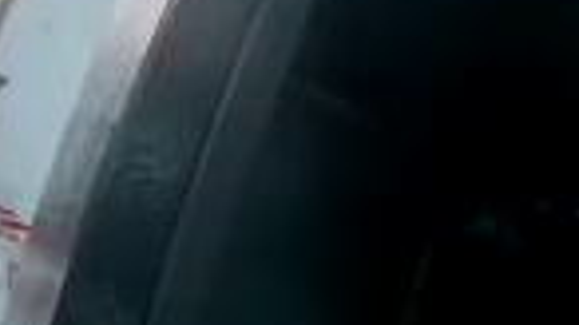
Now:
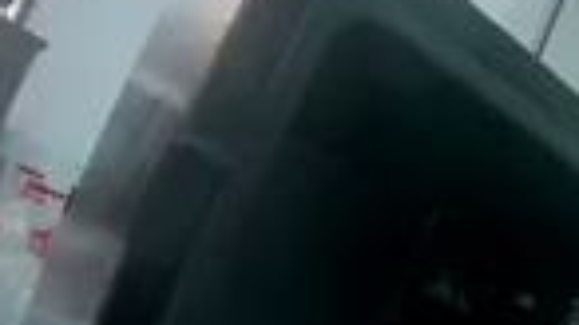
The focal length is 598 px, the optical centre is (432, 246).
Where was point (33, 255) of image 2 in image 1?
[12, 289]
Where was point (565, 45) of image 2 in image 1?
hidden
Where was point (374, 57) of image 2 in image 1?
out of view
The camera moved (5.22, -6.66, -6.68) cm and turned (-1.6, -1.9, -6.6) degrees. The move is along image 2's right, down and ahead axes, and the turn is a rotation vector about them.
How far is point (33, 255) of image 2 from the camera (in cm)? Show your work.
Match in image 1: (12, 289)
Lens distortion: too large to triangulate
Depth by eye ~ 141.3 cm
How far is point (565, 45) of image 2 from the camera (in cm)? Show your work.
Match in image 1: hidden, so can't triangulate
Depth by eye ~ 173.2 cm
